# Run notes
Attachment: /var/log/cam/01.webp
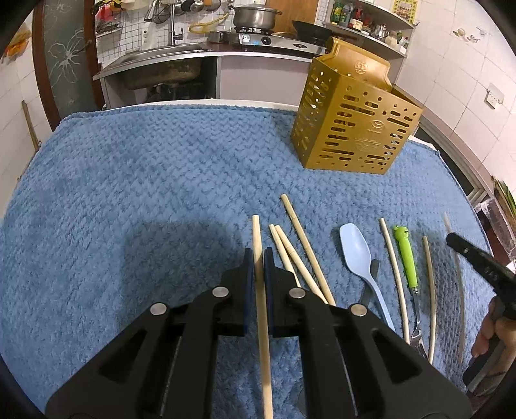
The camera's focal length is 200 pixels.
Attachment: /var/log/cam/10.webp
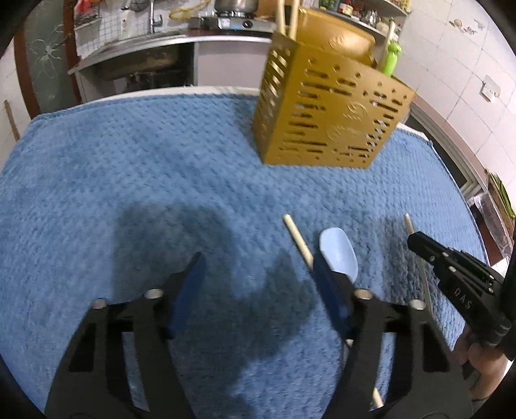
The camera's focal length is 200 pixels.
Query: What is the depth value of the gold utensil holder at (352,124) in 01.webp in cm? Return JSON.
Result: {"estimate_cm": 20.0}
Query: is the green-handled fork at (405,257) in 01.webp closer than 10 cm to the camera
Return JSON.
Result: {"estimate": false}
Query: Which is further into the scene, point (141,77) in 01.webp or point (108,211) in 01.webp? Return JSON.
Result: {"estimate": "point (141,77) in 01.webp"}
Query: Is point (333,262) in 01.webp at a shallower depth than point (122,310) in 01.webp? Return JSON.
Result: {"estimate": false}
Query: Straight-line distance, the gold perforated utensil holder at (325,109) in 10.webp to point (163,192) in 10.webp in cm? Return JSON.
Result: {"estimate_cm": 16.5}
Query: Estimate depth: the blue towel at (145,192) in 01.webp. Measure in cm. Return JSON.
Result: {"estimate_cm": 19.2}
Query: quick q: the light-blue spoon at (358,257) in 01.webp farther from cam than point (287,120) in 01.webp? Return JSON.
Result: {"estimate": false}
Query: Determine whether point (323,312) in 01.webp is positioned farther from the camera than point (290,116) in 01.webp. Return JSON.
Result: {"estimate": false}
